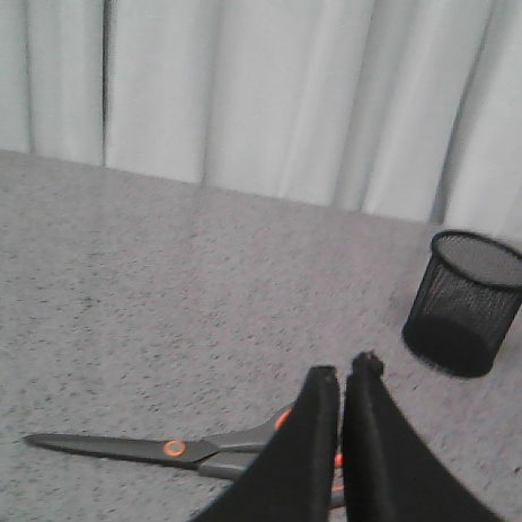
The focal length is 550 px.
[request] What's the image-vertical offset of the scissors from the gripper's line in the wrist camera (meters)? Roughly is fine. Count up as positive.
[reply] -0.15
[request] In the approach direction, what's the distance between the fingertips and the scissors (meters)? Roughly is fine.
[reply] 0.16
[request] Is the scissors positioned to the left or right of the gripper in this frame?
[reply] left
